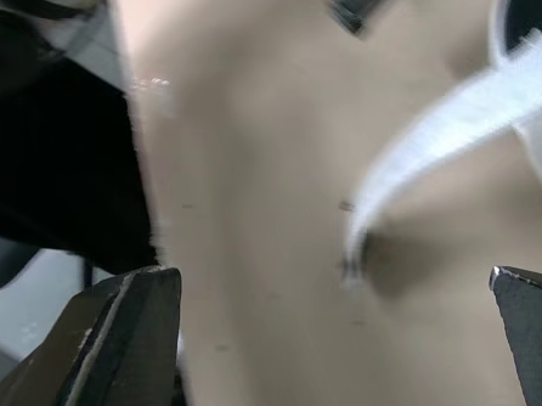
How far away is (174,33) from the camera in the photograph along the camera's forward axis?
32.6cm

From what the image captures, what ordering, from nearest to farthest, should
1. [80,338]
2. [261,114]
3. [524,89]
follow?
[80,338]
[524,89]
[261,114]

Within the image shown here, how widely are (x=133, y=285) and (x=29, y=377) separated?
0.89 inches

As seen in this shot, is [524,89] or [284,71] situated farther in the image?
[284,71]

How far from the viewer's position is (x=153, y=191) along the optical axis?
0.269 m

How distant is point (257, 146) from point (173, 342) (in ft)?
0.506

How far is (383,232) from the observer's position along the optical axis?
17.4 centimetres

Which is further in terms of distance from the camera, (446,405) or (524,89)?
(446,405)

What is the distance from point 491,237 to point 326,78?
0.375 feet

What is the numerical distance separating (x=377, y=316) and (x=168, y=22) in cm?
26.1

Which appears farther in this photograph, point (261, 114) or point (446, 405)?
point (261, 114)

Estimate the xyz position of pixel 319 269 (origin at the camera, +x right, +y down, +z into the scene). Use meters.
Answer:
(0.018, 0.026, 0.184)

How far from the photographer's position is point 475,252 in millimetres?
153

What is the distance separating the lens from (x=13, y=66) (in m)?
0.241

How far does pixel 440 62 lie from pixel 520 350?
13.5 centimetres

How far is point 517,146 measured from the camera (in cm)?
15.8

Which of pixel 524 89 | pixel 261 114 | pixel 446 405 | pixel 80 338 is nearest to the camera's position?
pixel 80 338

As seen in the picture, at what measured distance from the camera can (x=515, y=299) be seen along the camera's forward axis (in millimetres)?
91

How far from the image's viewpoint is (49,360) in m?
0.062

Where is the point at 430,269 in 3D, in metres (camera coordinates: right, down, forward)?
(0.054, 0.023, 0.159)

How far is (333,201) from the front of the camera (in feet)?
0.640

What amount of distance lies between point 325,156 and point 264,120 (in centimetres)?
4.7

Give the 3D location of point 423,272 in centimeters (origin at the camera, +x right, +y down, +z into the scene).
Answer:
(5.2, 2.4, 16.0)
